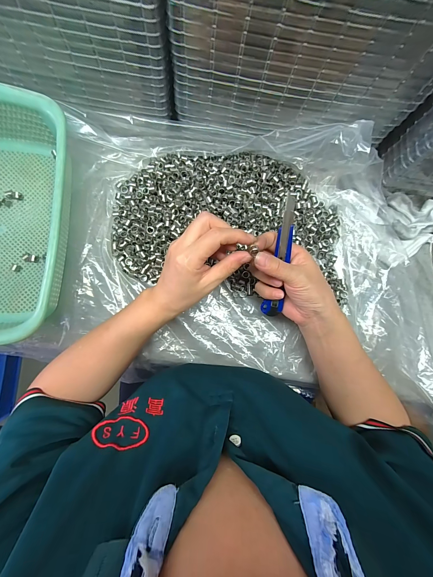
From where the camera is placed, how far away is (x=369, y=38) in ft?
0.717

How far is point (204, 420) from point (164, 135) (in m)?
0.373

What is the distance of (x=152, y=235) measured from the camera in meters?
0.340

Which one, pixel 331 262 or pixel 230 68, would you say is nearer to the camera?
pixel 230 68

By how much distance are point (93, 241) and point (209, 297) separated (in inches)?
7.18

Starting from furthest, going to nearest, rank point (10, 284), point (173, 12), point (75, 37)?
point (10, 284) → point (75, 37) → point (173, 12)

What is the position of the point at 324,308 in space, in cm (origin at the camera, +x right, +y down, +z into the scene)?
(12.0, 2.3, 27.1)

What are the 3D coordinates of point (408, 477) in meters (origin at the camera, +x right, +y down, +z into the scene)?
(0.159, 0.157, 0.203)

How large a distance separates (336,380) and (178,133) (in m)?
0.398

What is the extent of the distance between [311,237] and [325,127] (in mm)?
139

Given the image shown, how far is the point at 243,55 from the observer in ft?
0.795

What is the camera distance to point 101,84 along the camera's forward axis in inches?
11.36

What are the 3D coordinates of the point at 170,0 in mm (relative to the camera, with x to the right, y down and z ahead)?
(-39, -244, 208)

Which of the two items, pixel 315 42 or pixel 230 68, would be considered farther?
pixel 230 68

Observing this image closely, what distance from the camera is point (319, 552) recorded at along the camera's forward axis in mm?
142

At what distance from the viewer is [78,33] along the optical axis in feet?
0.780

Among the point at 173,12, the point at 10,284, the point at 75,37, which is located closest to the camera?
the point at 173,12

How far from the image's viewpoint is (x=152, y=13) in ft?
0.722

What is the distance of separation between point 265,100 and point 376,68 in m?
0.111

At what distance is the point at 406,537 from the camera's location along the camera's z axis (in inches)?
6.38

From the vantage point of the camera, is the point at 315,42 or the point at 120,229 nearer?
the point at 315,42

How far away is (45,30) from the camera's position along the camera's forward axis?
237 millimetres

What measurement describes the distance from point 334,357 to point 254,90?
32.4cm
